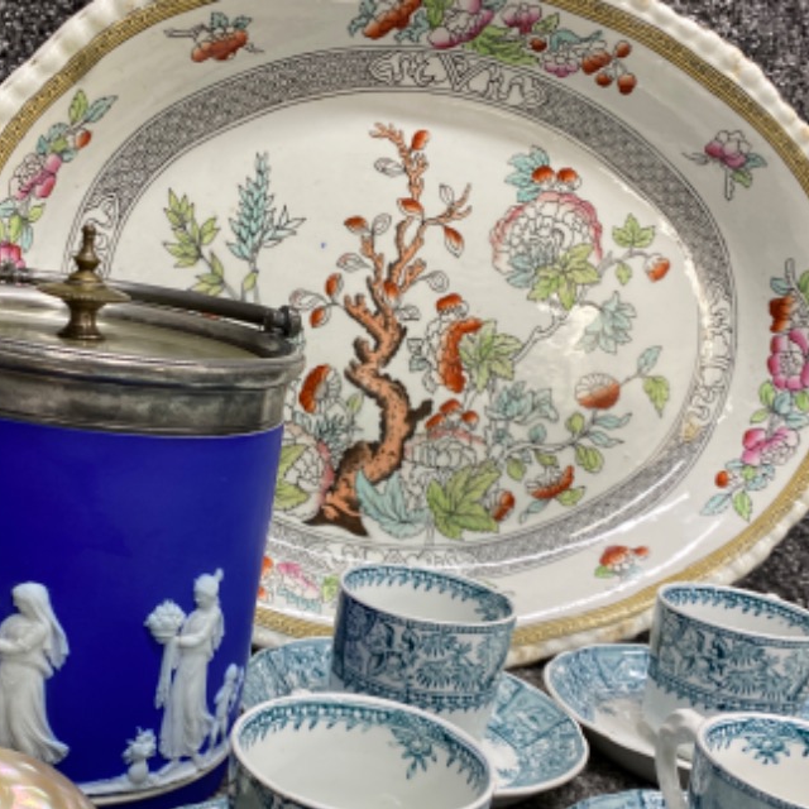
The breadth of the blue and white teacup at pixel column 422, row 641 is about 5.6 cm.
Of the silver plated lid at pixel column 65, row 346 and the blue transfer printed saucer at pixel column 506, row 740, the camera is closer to the silver plated lid.
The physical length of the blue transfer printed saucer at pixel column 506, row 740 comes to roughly 12.0 cm.
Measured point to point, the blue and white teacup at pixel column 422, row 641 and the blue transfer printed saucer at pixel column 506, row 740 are 7.5 cm apart.
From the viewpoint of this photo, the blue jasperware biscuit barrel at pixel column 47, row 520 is 50.3 cm away.
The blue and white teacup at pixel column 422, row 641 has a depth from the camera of 56.7 cm.
